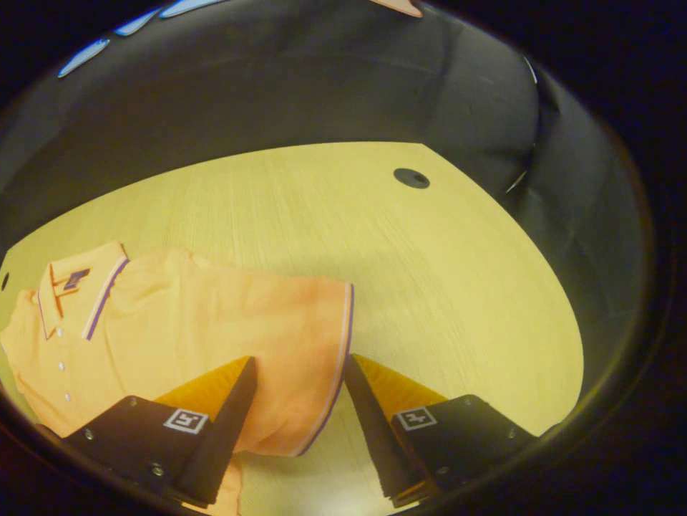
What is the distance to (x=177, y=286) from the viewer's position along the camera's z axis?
154mm

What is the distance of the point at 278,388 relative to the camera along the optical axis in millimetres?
120

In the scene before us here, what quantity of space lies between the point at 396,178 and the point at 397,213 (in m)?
0.088

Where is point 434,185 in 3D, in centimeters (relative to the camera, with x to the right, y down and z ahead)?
(14.0, -12.2, 31.2)

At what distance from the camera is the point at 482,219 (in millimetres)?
277

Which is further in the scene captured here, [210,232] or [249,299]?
[210,232]

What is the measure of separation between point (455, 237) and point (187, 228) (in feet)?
0.972

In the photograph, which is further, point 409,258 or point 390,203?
point 390,203

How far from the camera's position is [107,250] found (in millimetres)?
152

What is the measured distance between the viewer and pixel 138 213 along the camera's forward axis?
0.205m

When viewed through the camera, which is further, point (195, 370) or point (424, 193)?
point (424, 193)

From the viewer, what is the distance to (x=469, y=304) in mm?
182

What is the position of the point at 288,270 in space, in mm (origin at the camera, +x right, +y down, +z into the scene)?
(-45, 12, 184)

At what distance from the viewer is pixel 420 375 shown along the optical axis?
0.445 ft

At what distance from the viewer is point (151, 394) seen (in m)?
0.086

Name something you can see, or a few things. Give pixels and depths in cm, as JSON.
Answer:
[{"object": "table", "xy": [413, 272], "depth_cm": 19.8}, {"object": "shirt", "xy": [213, 322], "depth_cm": 14.1}]

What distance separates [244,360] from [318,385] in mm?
51

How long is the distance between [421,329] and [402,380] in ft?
0.201
